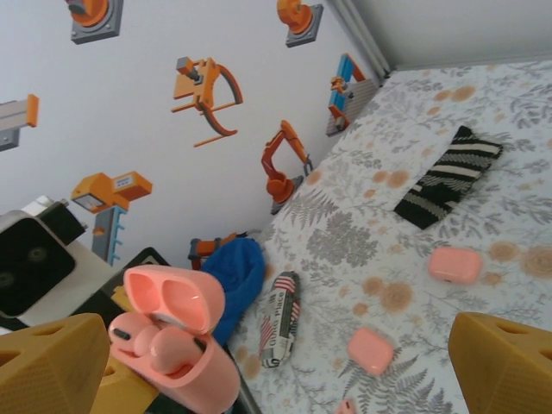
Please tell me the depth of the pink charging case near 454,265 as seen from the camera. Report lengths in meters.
0.419 meters
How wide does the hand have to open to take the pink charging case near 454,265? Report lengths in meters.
0.042 meters
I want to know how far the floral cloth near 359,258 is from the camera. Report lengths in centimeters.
55.0 centimeters
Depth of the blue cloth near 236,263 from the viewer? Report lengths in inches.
28.4 inches
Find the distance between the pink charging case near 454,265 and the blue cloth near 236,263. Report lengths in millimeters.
433 millimeters
